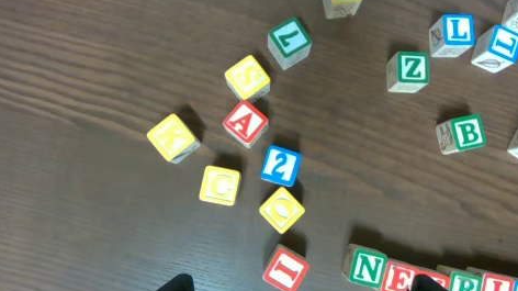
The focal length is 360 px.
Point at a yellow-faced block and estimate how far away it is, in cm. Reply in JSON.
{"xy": [282, 211], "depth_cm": 30.7}
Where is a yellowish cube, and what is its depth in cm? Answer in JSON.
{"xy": [176, 142], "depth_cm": 30.2}
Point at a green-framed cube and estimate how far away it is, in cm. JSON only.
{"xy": [409, 63], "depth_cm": 32.8}
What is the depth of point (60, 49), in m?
0.33
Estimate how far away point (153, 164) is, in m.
0.33
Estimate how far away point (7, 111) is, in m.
0.32
